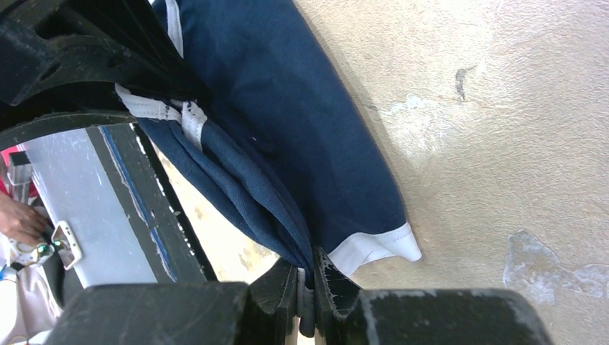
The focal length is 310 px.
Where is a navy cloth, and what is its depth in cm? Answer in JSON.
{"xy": [288, 170], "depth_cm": 17.0}
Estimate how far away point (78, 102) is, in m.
0.13
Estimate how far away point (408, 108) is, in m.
0.13
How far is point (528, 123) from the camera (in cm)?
10.8
